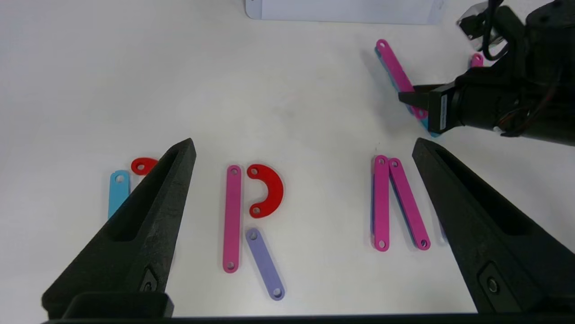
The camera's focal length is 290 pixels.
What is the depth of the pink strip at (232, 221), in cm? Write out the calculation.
Real size: about 12.9 cm
Edge pixels: (230, 273), (235, 165)
Apparent size = sqrt((235 - 230)^2 + (273 - 165)^2) = 108 px
Depth = focal length * real size / apparent size = 290 * 12.9 / 108 = 34.6 cm
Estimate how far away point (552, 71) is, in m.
0.269
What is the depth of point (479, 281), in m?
0.086
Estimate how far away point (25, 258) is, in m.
0.305
